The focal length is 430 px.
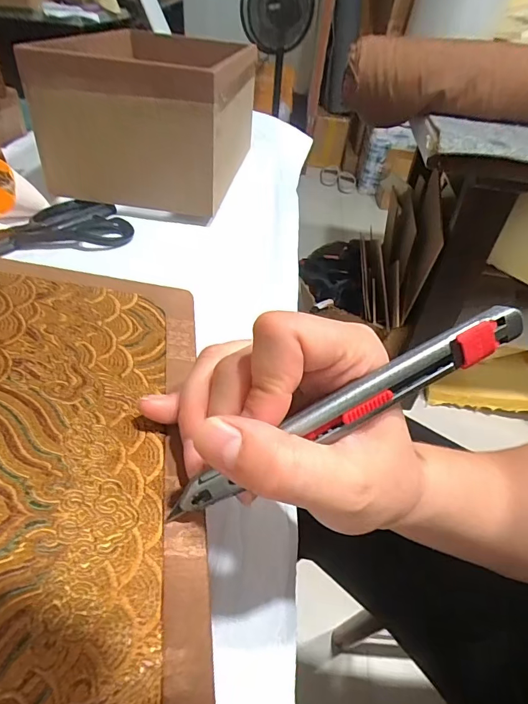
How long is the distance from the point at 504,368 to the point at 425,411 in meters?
0.259

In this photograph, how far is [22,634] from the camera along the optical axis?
0.113 meters

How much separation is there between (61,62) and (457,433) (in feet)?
4.201

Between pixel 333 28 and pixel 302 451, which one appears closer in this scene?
pixel 302 451

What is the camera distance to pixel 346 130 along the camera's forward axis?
2.294m

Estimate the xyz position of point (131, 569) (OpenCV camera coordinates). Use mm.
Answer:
(-41, 68, 133)

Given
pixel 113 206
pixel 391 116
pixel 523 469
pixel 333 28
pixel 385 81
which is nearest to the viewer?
pixel 523 469

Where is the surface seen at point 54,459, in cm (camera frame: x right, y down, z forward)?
(-7.4, 3.8, 15.0)

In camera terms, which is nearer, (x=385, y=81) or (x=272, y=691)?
(x=272, y=691)

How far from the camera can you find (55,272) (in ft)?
0.720

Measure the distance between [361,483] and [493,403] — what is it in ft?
4.078

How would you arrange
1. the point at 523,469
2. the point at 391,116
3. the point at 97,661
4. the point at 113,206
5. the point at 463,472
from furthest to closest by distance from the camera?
the point at 391,116
the point at 113,206
the point at 523,469
the point at 463,472
the point at 97,661

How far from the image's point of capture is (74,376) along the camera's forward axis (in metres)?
0.177

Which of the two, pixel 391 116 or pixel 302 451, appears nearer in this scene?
pixel 302 451

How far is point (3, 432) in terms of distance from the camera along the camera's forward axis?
0.497 ft

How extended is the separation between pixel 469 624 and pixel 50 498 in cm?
32.6

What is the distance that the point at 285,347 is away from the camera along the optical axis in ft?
0.464

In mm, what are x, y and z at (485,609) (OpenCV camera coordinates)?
(165, 192, 320)

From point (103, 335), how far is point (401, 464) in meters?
0.142

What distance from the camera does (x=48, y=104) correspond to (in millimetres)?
373

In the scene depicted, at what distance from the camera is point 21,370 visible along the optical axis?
0.171 m

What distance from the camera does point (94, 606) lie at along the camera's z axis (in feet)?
0.402

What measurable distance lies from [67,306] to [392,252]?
118.1 cm
